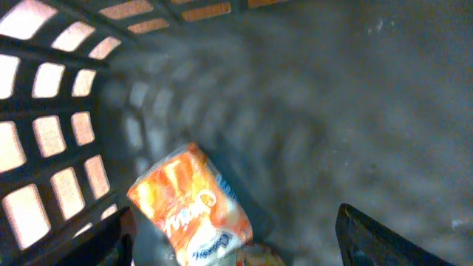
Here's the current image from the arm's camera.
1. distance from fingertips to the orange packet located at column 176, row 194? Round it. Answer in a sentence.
The Euclidean distance from the gripper fingertips to the orange packet located at column 176, row 194 is 7 cm.
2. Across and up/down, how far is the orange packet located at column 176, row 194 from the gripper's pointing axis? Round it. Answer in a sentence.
The alignment correction needed for the orange packet located at column 176, row 194 in the tool frame is 4 cm to the left and 3 cm down.
